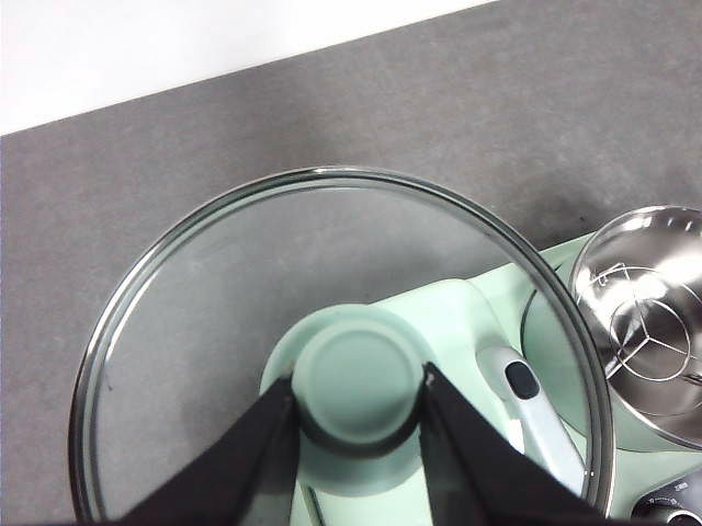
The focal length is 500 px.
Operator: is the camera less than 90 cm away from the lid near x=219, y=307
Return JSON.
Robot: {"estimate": true}
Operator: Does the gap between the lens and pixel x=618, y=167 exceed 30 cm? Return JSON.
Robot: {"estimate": true}
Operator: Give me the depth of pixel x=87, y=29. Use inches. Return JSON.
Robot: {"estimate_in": 17}
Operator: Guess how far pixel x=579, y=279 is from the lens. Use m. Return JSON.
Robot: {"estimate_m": 0.33}
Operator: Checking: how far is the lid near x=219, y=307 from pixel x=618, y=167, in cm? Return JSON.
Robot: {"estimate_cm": 42}
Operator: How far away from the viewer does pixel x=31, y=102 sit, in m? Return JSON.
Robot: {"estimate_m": 0.48}
